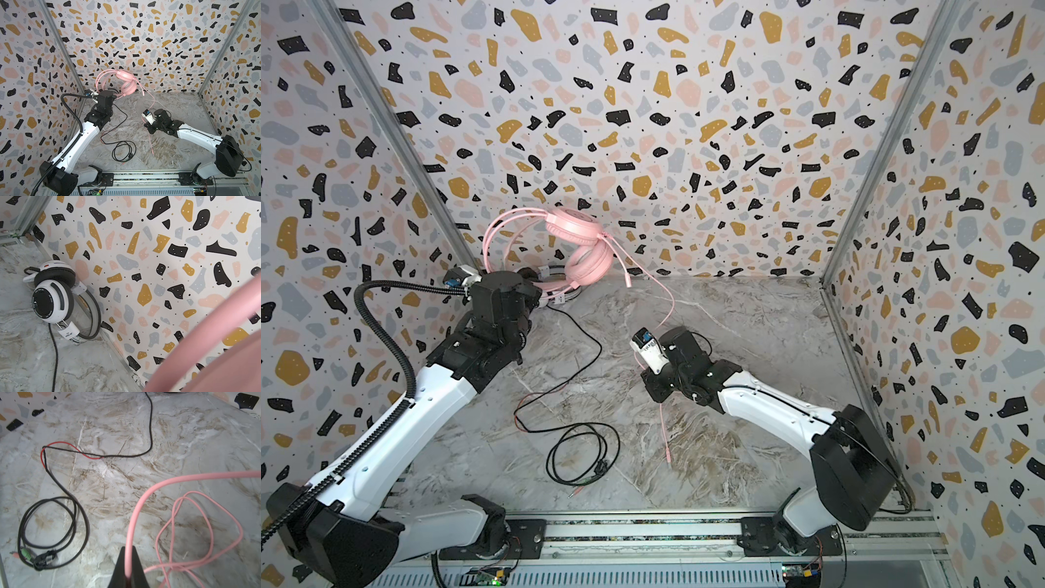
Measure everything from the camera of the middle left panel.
* **camera-to-spot at [256, 315] distance (metres):** 0.430
* **dist the white-and-black headset seen at [51, 296] to the spot at [158, 269] (metres):** 0.265
* **depth of the white-and-black headset seen at [51, 296] (metres):** 0.408
* **range to the spot at [4, 353] (metres):** 0.367
